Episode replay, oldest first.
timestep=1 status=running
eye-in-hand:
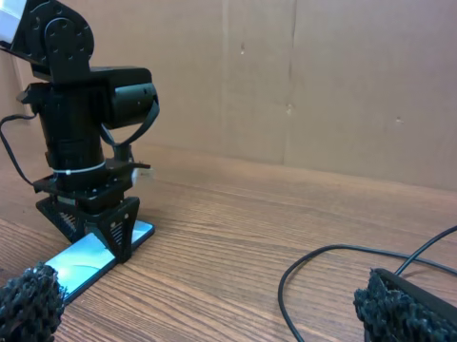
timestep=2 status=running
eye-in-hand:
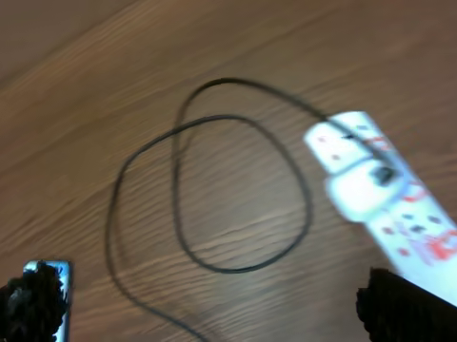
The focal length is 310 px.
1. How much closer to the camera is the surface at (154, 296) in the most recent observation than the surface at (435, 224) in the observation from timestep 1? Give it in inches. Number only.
3.1
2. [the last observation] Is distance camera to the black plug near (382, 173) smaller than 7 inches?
nope
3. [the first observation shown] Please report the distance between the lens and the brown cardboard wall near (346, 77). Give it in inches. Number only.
21.7
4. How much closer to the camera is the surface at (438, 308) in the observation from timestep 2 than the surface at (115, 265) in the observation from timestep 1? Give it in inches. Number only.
12.1
